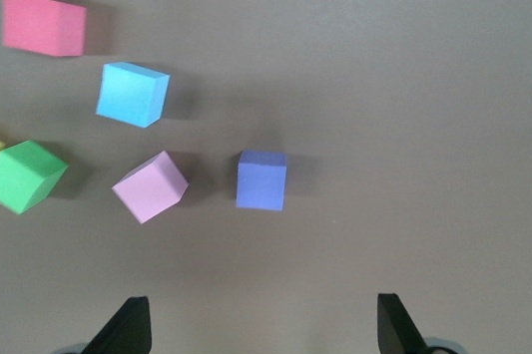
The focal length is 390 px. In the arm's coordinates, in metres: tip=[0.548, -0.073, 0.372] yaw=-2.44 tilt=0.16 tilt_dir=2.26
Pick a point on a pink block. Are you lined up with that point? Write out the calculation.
Pink block: pixel (40, 25)
Going straight down, the gripper lands at: (279, 128)
Gap right in the picture ≈ -0.262 m
Gap up in the picture ≈ 0.133 m
Picture right, in the arm's axes = (cos(yaw), sin(yaw)) = (cos(-2.44), sin(-2.44)) = (-0.764, -0.645)
Picture up, in the arm's axes = (-sin(yaw), cos(yaw)) = (0.645, -0.764)
Move = gap right * picture right + gap up * picture up = -0.262 * (-0.764, -0.645) + 0.133 * (0.645, -0.764) = (0.286, 0.067) m
New position = tip + move = (0.548, -0.073) + (0.286, 0.067) = (0.834, -0.006) m
Distance to move = sqrt(0.286^2 + 0.067^2) = 0.294 m
Lined up (within 0.02 m)? 0.294 >= 0.02, so no
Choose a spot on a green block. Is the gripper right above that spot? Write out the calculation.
Green block: pixel (24, 174)
Going straight down, the gripper lands at: (279, 128)
Gap right in the picture ≈ -0.316 m
Gap up in the picture ≈ -0.041 m
Picture right, in the arm's axes = (cos(yaw), sin(yaw)) = (cos(-2.44), sin(-2.44)) = (-0.764, -0.645)
Picture up, in the arm's axes = (-sin(yaw), cos(yaw)) = (0.645, -0.764)
Move = gap right * picture right + gap up * picture up = -0.316 * (-0.764, -0.645) + (-0.041) * (0.645, -0.764) = (0.215, 0.235) m
New position = tip + move = (0.548, -0.073) + (0.215, 0.235) = (0.763, 0.162) m
Distance to move = sqrt(0.215^2 + 0.235^2) = 0.319 m
Lined up (within 0.02 m)? 0.319 >= 0.02, so no
